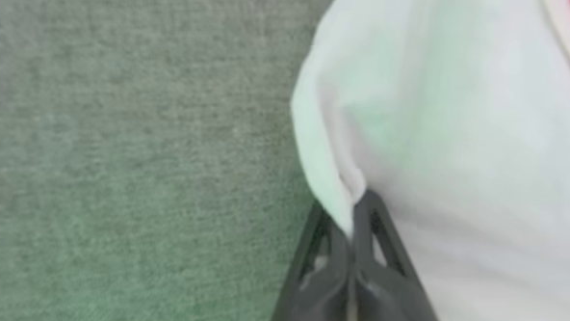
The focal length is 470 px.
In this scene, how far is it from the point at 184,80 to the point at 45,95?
28mm

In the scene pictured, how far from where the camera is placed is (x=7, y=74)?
0.100m

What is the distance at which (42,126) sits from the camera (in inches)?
3.99

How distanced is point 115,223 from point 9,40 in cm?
4.1

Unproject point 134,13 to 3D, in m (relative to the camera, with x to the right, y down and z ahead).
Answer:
(-0.029, -0.028, 0.094)

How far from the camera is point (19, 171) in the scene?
0.104m

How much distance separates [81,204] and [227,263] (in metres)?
0.032

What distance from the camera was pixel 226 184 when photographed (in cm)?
9.9

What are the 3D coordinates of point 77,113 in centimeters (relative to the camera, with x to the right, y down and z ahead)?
(-4.1, -0.9, 10.0)

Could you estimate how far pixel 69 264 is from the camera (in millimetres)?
107

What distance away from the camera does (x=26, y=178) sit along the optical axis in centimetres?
10.4

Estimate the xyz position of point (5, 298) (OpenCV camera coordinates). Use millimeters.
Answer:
(-59, 29, 111)

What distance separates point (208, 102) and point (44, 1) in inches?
1.44

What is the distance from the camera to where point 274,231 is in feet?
0.327

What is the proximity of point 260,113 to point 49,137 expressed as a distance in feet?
0.140

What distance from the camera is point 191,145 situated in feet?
0.322

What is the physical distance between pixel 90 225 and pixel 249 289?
0.035m

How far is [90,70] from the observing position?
0.098 metres
